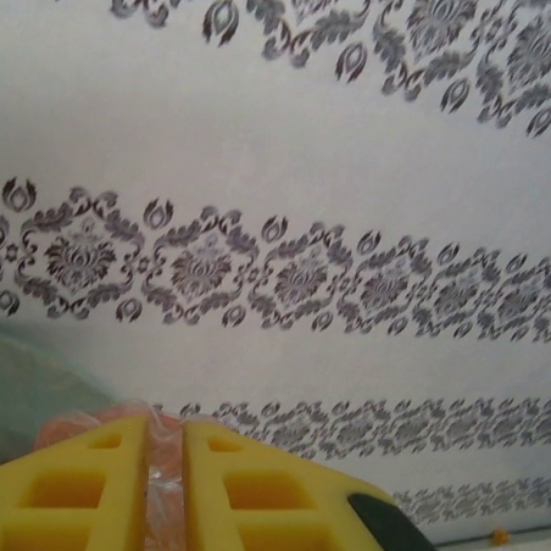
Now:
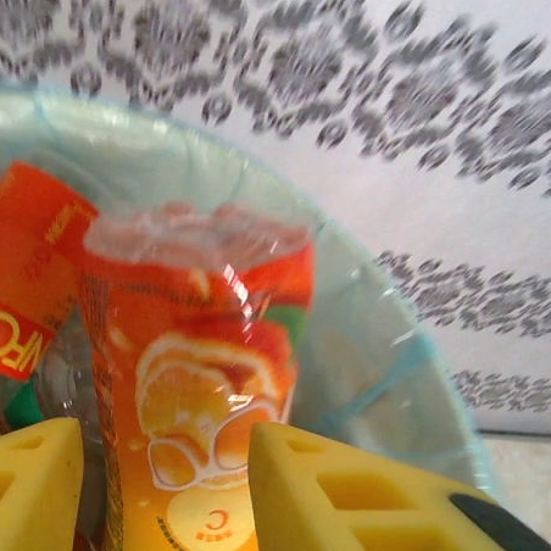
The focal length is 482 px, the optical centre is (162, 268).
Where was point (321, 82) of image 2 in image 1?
[100, 268]
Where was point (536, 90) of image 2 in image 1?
[298, 253]
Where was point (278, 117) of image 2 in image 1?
[69, 303]
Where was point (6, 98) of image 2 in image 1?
out of view
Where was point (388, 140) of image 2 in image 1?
[184, 308]
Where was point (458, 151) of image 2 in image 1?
[253, 308]
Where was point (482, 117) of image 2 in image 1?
[261, 279]
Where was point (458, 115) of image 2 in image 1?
[240, 279]
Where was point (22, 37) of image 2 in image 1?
out of view
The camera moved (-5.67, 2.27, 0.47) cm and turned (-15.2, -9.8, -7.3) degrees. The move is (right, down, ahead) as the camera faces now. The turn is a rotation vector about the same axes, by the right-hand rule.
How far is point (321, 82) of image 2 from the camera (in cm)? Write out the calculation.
Same point in image 1: (100, 268)
Lens distortion: small
With the camera's turn undone = (100, 268) rotated by (15.2, 9.8, 7.3) degrees = (191, 135)
Parallax in x = 191 − 321 = -130 px
Pixels from centre = 191 − 162 = 29 px
Depth = (focal length × move right − pixels from centre × move ahead) / parallax = (482 × (-5.67) − 29 × 0.47) / (-130) = (-2732.94 − 13.63) / (-130) = -2746.57 / (-130) = 21.1 cm
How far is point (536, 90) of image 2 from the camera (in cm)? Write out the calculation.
Same point in image 1: (298, 253)
Lens distortion: too large to triangulate
Depth ≈ 21.6 cm
